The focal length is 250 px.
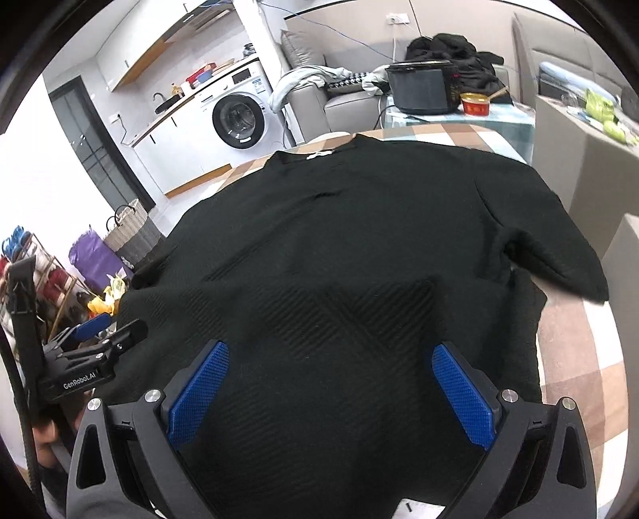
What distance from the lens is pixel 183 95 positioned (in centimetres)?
162.1

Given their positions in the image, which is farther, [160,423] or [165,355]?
[165,355]

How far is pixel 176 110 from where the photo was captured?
1597 mm

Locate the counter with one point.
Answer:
[579, 359]

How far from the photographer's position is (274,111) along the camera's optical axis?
4.362 feet

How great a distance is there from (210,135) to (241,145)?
451 mm

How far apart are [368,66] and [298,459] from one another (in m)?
2.40

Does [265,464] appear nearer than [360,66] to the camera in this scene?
Yes

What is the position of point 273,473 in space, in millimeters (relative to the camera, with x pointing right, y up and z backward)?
(-41, -146, -132)

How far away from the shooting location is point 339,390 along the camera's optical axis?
0.546ft

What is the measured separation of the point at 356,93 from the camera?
4.220 ft

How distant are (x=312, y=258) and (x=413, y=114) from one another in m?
0.86

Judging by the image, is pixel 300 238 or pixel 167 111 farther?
pixel 167 111

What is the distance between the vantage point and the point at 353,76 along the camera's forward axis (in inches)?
51.19

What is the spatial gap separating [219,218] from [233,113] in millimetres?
1810

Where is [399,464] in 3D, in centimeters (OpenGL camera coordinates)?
(4.6, -12.4, -12.0)

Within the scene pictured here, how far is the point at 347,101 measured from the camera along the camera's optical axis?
49.58 inches

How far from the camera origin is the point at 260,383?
18.4 centimetres
